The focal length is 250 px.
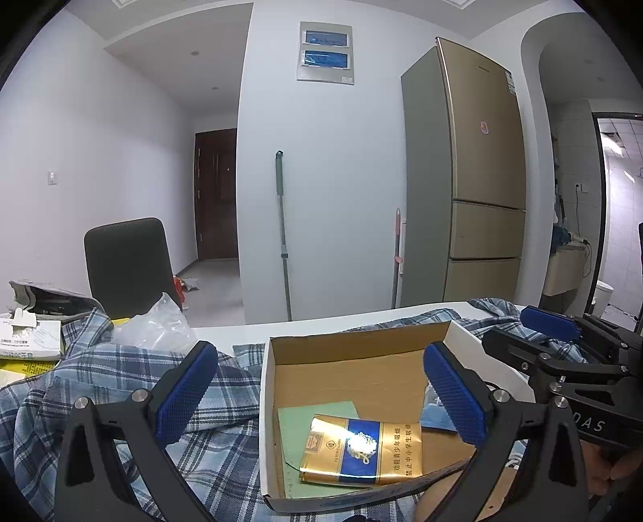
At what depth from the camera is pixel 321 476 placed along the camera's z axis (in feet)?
0.393

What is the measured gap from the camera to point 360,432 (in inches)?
5.99

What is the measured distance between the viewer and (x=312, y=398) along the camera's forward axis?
220mm

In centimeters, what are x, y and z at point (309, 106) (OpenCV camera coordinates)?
(-6.6, -89.3, 112.5)

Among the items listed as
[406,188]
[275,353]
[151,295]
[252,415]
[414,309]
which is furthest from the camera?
[406,188]

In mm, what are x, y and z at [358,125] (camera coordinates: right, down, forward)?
(204, -808, 1185)

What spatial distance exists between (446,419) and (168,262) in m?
1.011

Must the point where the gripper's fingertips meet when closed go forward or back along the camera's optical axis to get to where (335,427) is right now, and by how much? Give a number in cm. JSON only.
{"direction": "forward", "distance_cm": 2.6}

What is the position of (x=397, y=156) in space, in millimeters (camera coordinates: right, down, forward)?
(436, -655, 1259)

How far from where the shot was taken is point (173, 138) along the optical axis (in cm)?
251.0

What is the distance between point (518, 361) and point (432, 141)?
1156 millimetres

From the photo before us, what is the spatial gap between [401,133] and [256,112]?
823 millimetres

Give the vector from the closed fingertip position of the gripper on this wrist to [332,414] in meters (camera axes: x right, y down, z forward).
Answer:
(0.010, 0.091, 0.061)

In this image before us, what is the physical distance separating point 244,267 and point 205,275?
6.913 ft

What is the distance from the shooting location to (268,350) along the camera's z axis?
0.234 metres

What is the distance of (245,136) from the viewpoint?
1124 millimetres

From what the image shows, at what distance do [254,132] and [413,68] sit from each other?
94.9 centimetres

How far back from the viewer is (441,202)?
3.185 ft

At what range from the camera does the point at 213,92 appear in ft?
7.763

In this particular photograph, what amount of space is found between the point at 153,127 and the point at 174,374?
121.62 inches

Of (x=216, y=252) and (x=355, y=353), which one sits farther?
(x=216, y=252)

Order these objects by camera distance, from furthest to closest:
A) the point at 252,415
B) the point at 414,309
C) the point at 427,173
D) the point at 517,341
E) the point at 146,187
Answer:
1. the point at 146,187
2. the point at 427,173
3. the point at 414,309
4. the point at 252,415
5. the point at 517,341

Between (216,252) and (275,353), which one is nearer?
(275,353)

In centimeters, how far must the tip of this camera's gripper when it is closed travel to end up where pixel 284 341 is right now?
14.4

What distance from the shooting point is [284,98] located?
3.583 feet

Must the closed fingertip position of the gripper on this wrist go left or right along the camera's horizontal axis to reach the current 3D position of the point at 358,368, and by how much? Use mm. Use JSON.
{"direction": "right", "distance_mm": 43}

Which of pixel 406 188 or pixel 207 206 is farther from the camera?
pixel 207 206
